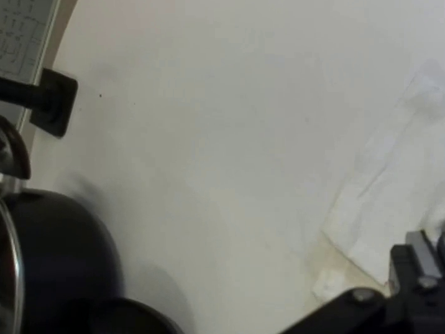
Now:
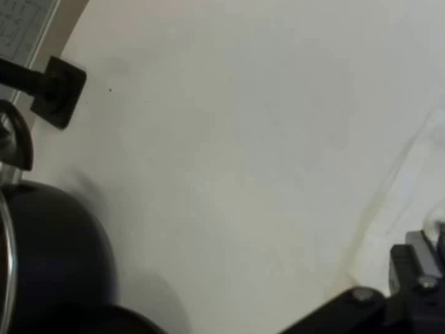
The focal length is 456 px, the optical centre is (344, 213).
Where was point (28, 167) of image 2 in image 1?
[27, 176]
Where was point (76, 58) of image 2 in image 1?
[67, 67]
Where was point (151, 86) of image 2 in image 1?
[137, 88]
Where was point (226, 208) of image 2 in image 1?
[215, 198]
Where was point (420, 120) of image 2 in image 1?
[386, 96]
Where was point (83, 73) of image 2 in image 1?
[74, 81]
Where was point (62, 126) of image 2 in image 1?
[60, 134]
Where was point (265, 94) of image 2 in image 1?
[241, 84]
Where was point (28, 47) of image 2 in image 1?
[31, 61]
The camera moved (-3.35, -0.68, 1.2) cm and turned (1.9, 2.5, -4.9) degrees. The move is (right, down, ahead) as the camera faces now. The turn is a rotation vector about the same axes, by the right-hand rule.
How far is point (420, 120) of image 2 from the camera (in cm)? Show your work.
Same point in image 1: (386, 96)
Lens distortion: small
With the camera's turn undone = (386, 96) rotated by (-1.9, -2.5, 4.9) degrees = (375, 115)
Shift in x = 375 − 420 = -45 px
Pixels from centre = 375 − 344 = 31 px
Depth = (focal length × move right − pixels from centre × move ahead) ÷ shift = (456 × (-3.35) − 31 × 1.2) ÷ (-45) = (-1527.6 − 37.2) ÷ (-45) = -1564.8 ÷ (-45) = 34.8 cm
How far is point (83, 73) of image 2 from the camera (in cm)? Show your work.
Same point in image 1: (74, 81)
Lens distortion: small
With the camera's turn undone = (74, 81) rotated by (-1.9, -2.5, 4.9) degrees = (61, 70)
Shift in x = 61 − 83 = -22 px
Pixels from centre = 61 − 344 = -283 px
Depth = (focal length × move right − pixels from centre × move ahead) ÷ shift = (456 × (-3.35) − (-283) × 1.2) ÷ (-22) = (-1527.6 − (-339.6)) ÷ (-22) = -1188 ÷ (-22) = 54.0 cm
